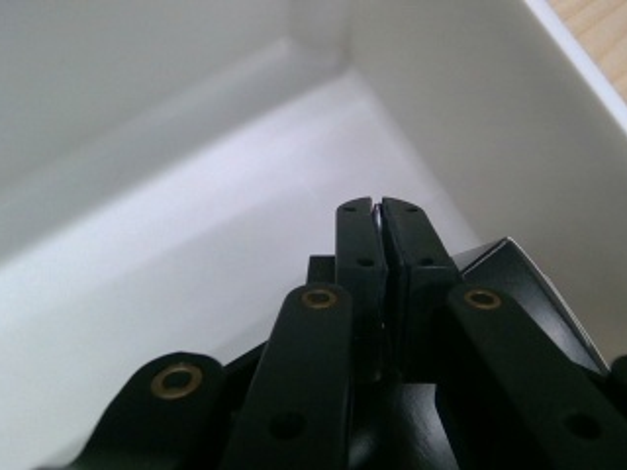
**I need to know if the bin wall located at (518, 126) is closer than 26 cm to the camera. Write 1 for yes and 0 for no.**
1

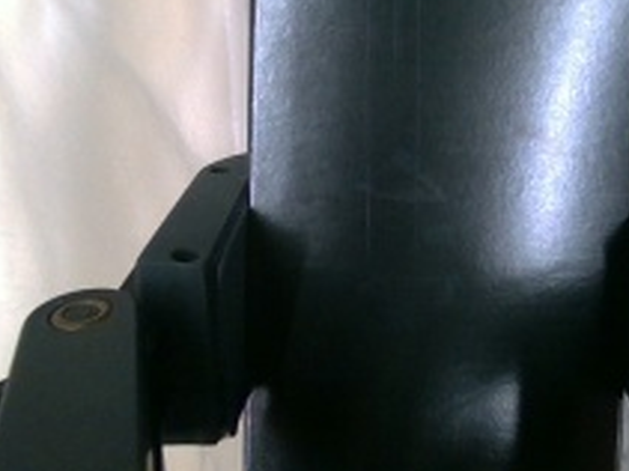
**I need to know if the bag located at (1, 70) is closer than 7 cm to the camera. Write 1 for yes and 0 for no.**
0

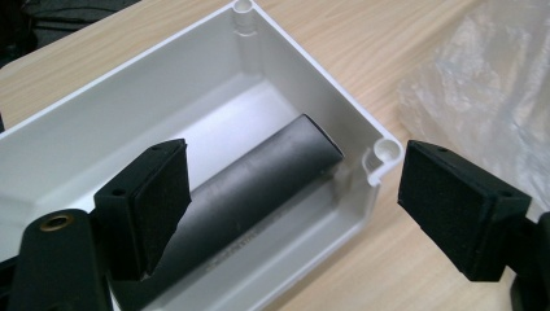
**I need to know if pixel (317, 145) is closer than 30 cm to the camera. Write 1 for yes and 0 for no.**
1

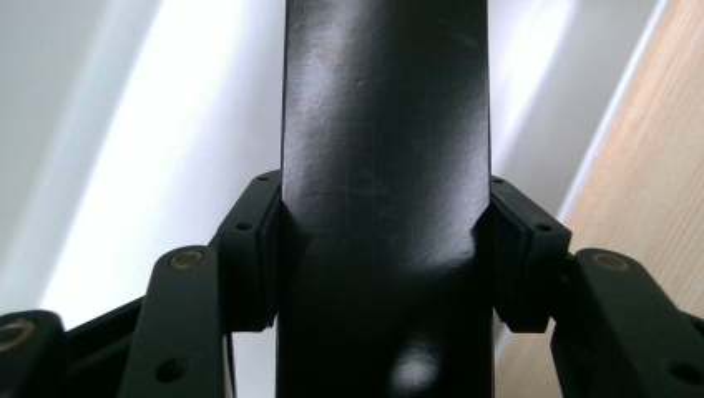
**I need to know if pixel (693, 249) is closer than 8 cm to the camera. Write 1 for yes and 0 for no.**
0

